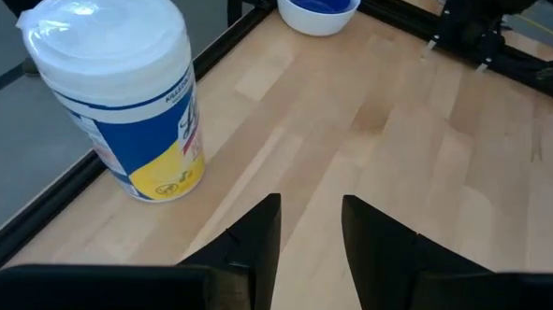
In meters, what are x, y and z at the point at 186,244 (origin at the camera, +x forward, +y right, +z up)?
(0.347, -0.102, -0.102)

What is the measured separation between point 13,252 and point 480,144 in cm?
64.3

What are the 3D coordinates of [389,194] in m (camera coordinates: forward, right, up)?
(0.415, 0.157, -0.055)

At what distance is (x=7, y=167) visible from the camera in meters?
1.258

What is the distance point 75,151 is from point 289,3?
123.4 cm

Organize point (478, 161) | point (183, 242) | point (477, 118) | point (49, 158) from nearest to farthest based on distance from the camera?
1. point (183, 242)
2. point (478, 161)
3. point (477, 118)
4. point (49, 158)

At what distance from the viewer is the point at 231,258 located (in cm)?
6.1

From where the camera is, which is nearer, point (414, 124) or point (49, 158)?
point (414, 124)

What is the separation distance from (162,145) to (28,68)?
1751 millimetres

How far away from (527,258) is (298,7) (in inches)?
20.35

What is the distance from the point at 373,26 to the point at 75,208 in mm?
610

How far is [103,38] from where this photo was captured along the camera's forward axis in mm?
207

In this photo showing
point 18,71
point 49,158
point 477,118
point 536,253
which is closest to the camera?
point 536,253

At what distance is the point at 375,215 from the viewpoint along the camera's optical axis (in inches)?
3.38

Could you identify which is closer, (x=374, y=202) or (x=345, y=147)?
(x=374, y=202)

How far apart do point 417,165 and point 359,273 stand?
0.407 metres

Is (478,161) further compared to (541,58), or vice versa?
(541,58)

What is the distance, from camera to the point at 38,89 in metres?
1.479

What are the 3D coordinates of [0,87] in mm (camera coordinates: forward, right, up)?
(1457, -1317, 324)

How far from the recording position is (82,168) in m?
0.365

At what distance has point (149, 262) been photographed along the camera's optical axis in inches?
13.05

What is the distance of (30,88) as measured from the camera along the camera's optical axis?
58.11 inches

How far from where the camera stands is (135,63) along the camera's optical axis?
0.663 ft
